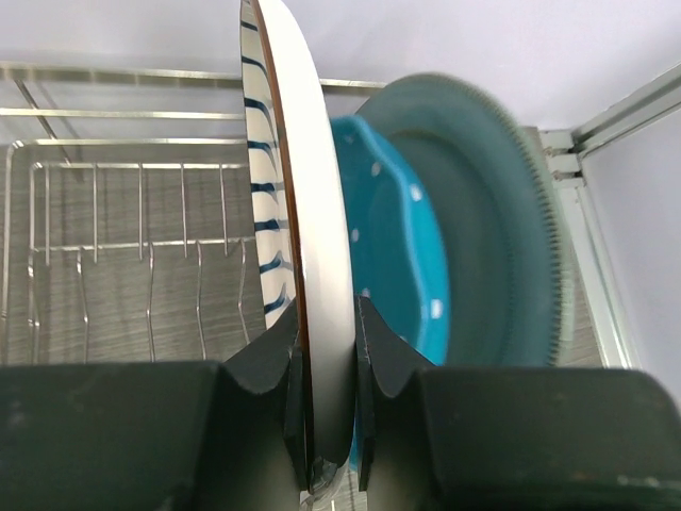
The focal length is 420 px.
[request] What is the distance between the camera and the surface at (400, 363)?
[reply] approx. 8.5 centimetres
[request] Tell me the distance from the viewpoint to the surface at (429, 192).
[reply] approx. 21.0 centimetres
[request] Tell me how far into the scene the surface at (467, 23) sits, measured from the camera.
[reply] approx. 27.9 centimetres
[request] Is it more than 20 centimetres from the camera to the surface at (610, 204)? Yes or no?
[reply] yes
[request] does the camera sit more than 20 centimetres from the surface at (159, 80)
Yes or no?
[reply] yes
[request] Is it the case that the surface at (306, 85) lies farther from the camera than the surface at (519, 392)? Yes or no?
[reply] yes
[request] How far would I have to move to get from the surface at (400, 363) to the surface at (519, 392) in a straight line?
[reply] approx. 5.3 centimetres
